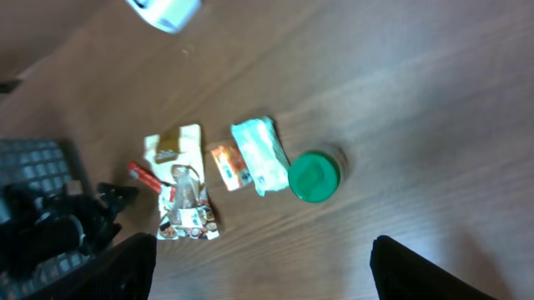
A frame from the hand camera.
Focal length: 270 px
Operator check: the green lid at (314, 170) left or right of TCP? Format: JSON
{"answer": "right"}
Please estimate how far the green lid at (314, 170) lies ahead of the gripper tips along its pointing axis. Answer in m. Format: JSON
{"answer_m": 0.230}
